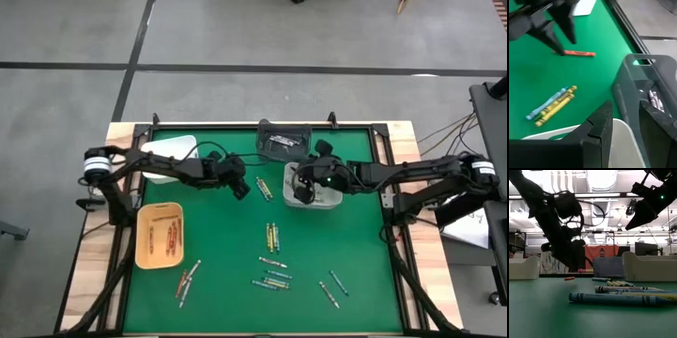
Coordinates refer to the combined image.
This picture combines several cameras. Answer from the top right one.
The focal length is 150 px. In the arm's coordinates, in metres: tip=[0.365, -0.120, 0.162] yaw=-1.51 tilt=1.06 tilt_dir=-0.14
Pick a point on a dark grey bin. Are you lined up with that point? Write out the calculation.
Dark grey bin: pixel (662, 102)
Going straight down, the gripper lands at: (584, 157)
Error right in the image: about 0.162 m
Error up in the image: about 0.126 m
Image right, in the arm's axes = (cos(yaw), sin(yaw)) = (cos(-1.51), sin(-1.51)) = (0.061, -0.998)
Image up, in the arm's axes = (-sin(yaw), cos(yaw)) = (0.998, 0.061)
Move = error right * image right + error up * image up = 0.162 * (0.061, -0.998) + 0.126 * (0.998, 0.061) = (0.136, -0.154) m
New position = tip + move = (0.365, -0.120) + (0.136, -0.154) = (0.501, -0.274) m
Length of the move = sqrt(0.136^2 + (-0.154)^2) = 0.205 m
Lined up (within 0.02 m)? 0.205 >= 0.02, so no
